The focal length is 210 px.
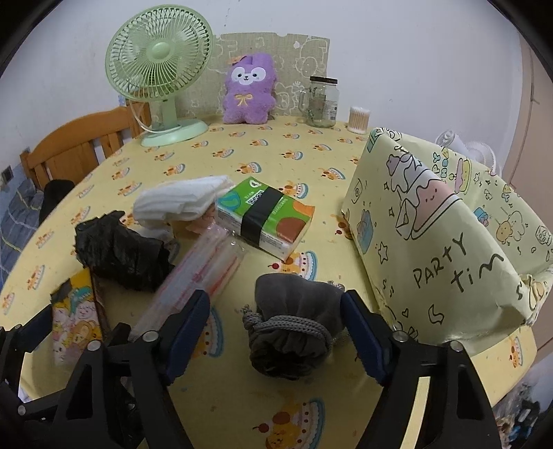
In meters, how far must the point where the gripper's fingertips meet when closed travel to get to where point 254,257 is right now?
0.050

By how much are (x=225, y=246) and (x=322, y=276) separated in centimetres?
7.8

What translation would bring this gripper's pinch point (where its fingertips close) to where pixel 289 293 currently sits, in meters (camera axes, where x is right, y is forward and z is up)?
(0.006, -0.019, 0.007)

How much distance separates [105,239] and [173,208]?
59mm

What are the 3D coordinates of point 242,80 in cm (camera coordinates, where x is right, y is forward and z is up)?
(-8.2, 42.6, 39.9)

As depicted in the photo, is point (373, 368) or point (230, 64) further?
point (230, 64)

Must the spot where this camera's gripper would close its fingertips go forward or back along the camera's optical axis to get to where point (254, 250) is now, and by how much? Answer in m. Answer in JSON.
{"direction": "forward", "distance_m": 0.046}

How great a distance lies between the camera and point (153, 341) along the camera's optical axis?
64mm

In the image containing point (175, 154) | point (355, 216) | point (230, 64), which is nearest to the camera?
point (355, 216)

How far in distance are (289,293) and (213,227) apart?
9.7 cm

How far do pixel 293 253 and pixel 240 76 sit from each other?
0.506m

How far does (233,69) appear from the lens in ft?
1.407

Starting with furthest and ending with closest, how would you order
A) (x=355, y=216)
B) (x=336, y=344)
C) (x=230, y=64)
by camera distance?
(x=230, y=64), (x=355, y=216), (x=336, y=344)

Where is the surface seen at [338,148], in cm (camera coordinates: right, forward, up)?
(12.3, 37.4, 17.3)

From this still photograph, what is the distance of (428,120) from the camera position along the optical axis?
1.768ft

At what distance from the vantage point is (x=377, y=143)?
12.8 centimetres

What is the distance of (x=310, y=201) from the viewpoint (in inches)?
9.13

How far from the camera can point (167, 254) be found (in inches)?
5.57

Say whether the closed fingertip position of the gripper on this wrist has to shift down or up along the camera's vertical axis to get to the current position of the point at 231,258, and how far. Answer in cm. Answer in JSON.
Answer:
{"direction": "up", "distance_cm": 2.1}

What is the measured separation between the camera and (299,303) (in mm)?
105

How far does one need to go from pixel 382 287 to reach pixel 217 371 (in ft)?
0.377

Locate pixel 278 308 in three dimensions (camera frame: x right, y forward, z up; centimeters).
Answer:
(0.2, 10.3, -3.5)

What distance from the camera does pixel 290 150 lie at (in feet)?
1.143

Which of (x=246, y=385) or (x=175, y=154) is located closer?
(x=246, y=385)

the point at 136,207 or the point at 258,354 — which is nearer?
the point at 258,354

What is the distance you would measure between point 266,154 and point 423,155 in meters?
0.245

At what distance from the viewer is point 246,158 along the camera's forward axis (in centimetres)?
31.8
